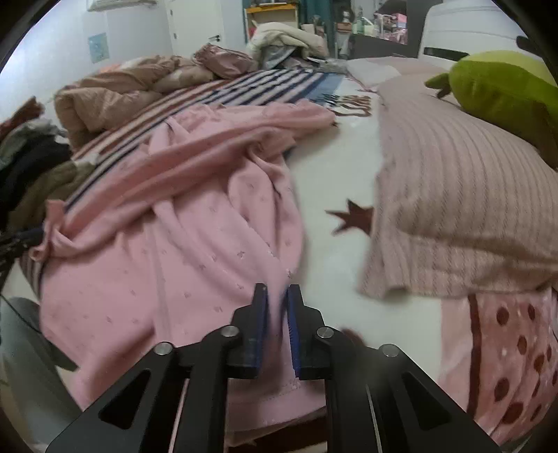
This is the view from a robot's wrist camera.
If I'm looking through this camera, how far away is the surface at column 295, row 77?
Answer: About 74.5cm from the camera.
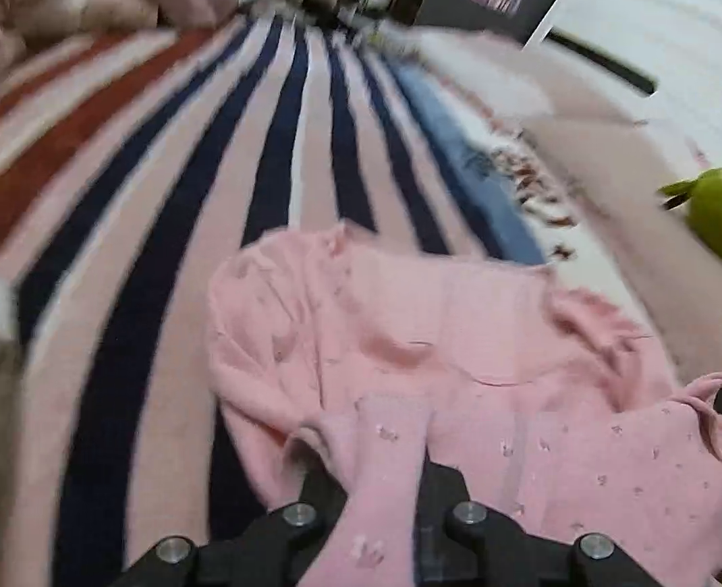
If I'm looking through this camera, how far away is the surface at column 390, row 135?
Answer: About 51.4cm from the camera.
